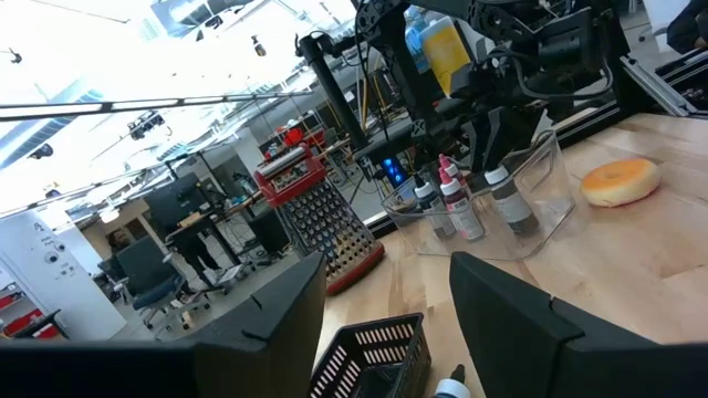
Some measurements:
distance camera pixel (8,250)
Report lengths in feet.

12.4ft

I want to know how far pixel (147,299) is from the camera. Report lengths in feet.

11.1ft

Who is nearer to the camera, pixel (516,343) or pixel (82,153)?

Pixel (516,343)

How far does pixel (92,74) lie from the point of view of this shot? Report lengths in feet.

12.6ft

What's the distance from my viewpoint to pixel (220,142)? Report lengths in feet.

16.2ft

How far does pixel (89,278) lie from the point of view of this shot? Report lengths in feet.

14.0ft

